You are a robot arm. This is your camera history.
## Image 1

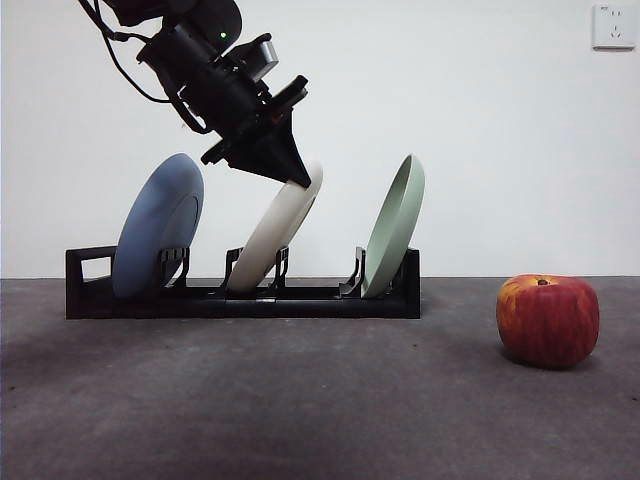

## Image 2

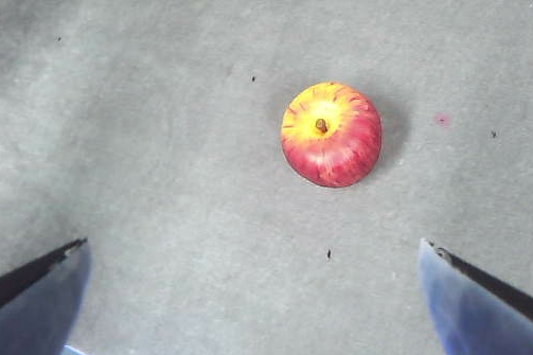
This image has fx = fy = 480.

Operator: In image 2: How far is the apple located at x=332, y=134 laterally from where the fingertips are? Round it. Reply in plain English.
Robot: That's 2 inches right.
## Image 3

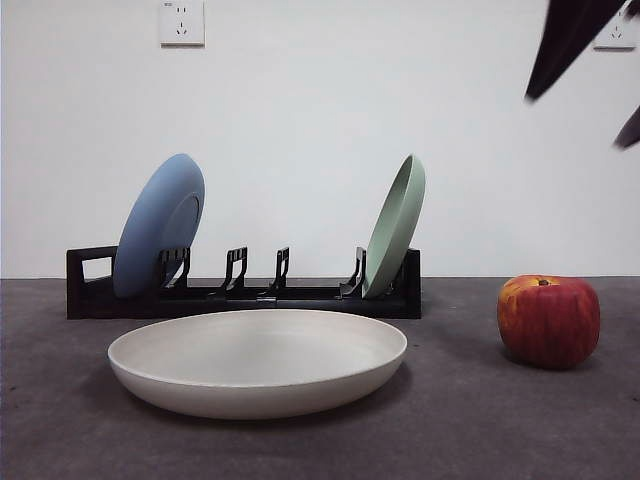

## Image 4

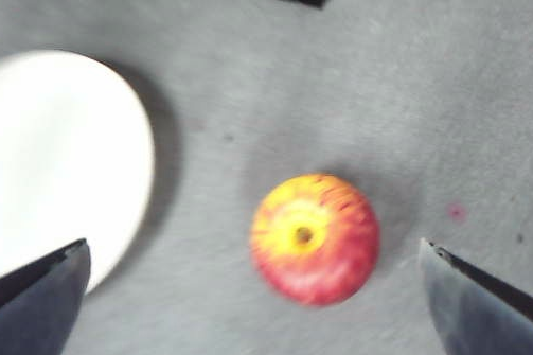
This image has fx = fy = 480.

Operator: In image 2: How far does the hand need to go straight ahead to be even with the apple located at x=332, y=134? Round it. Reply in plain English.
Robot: 7 inches forward.
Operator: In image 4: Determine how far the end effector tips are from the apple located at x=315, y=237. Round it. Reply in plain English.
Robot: I estimate 5 inches.
